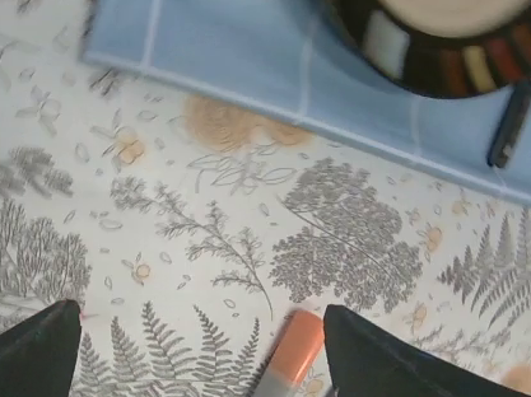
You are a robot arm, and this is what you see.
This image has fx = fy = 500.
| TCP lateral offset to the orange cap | Right: 0.058 m |
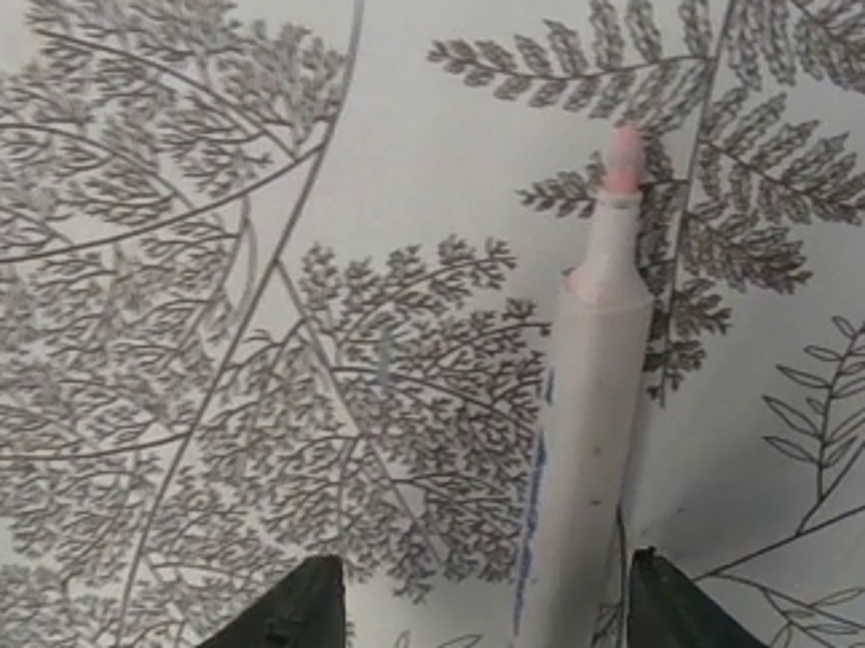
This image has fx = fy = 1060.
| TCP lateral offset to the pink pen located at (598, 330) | Right: 0.014 m |
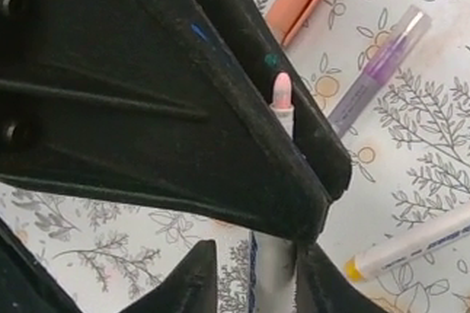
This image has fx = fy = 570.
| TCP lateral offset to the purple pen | Right: 0.072 m |
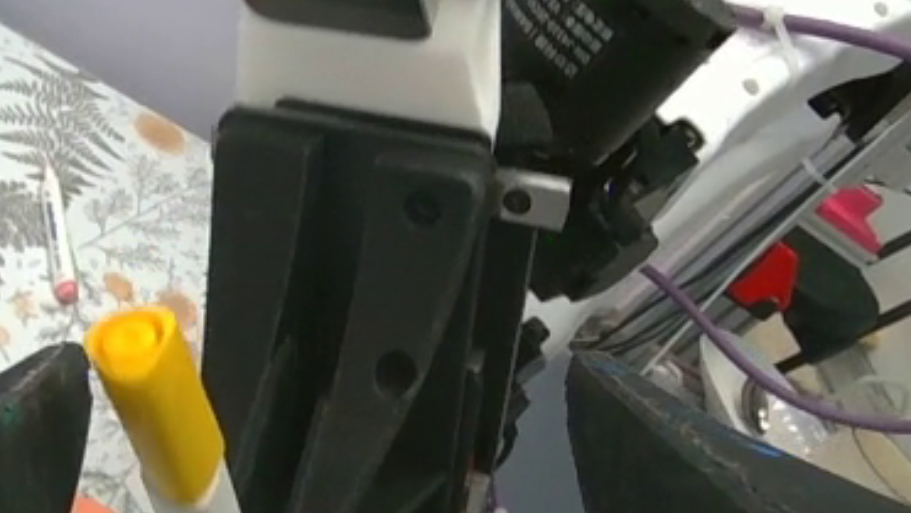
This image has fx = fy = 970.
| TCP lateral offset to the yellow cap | Left: 0.022 m |
